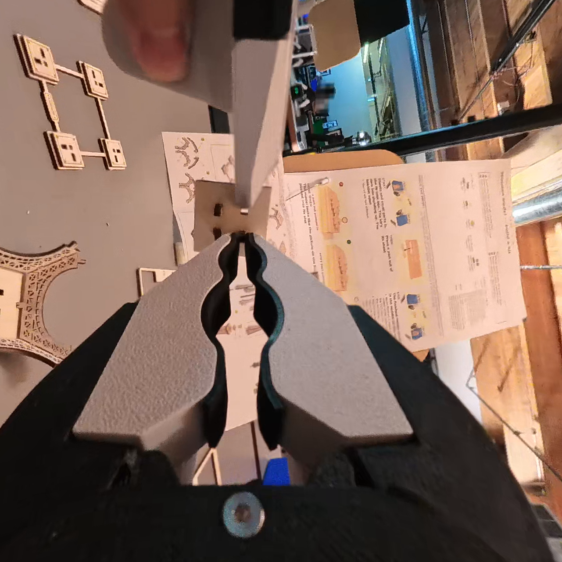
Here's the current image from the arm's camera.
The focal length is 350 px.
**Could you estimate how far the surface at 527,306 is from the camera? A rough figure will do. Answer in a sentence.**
Relative to the camera, the surface at 527,306 sits at a depth of 528 cm.

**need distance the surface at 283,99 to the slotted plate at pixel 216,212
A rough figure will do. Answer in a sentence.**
Between the surface at 283,99 and the slotted plate at pixel 216,212, the distance is 6 cm.

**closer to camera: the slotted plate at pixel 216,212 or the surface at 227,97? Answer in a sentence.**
Of the two, the slotted plate at pixel 216,212 and the surface at 227,97, the one nearest the camera is the surface at 227,97.

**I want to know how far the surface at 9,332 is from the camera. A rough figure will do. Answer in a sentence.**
From the look of it, the surface at 9,332 is 18 cm from the camera.

